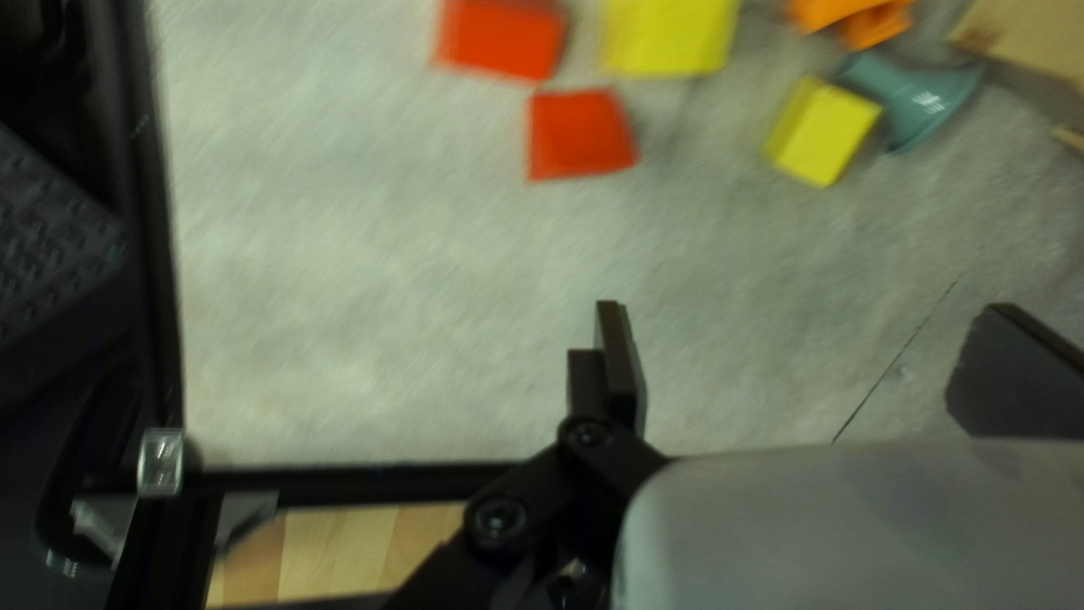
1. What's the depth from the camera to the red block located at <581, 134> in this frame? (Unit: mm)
255 mm
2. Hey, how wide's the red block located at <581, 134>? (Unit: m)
0.043 m
